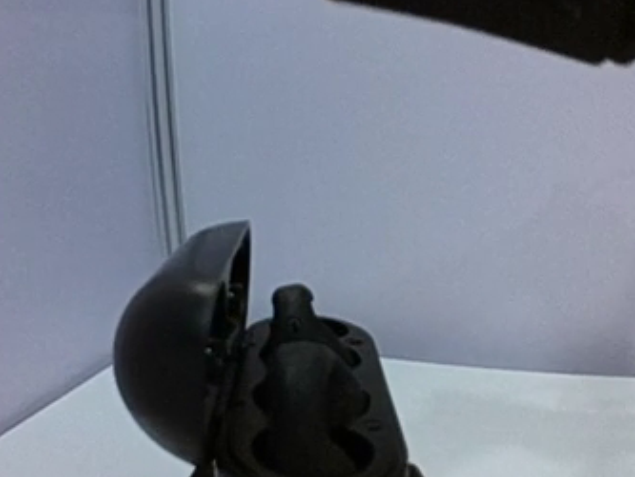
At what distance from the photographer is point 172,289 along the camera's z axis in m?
0.082

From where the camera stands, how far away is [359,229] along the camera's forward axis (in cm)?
88.5

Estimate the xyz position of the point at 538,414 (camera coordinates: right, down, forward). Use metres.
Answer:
(0.248, 0.203, 0.693)

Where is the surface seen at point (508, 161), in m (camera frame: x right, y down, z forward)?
(0.238, -0.093, 0.784)

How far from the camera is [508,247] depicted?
0.815 m

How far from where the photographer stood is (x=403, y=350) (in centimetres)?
91.1

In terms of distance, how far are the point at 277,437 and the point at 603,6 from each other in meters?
0.103

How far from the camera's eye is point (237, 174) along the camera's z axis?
36.68 inches

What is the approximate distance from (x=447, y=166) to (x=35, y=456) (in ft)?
1.969

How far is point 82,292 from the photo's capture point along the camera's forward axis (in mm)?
825

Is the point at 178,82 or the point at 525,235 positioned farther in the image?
the point at 178,82

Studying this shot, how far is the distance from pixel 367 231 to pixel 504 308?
0.212 metres

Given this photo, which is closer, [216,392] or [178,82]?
[216,392]

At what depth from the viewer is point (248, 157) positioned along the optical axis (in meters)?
0.917

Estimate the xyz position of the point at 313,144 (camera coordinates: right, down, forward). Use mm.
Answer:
(-5, -128, 875)

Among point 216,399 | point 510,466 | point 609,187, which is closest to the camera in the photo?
point 216,399

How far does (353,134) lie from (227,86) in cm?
19.8

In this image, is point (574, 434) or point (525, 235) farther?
point (525, 235)

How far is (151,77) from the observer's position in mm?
917

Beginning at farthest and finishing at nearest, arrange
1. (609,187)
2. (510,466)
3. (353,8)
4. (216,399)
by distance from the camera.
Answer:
(353,8) → (609,187) → (510,466) → (216,399)

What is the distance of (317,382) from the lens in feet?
0.281

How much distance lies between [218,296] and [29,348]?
2.430ft

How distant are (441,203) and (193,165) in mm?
372
